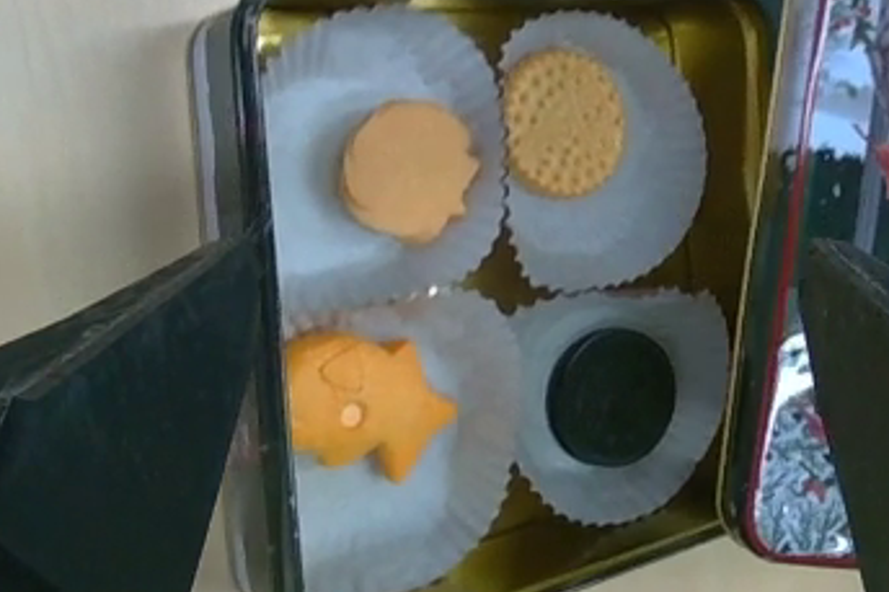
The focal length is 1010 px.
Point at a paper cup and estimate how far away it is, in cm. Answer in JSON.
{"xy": [598, 239], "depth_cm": 33.5}
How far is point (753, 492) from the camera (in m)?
0.257
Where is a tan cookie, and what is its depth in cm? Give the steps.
Location: (564, 107)
Edge pixels: (564, 50), (564, 197)
Size in pixels = 197 - 50 = 147 px
Actual size: about 4.7 cm
Depth = focal length * actual size / size in pixels = 1010 * 4.7 / 147 = 32.3 cm
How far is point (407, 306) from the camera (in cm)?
28.8
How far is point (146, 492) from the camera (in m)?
0.110
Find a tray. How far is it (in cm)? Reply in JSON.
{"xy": [536, 554], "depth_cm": 30.6}
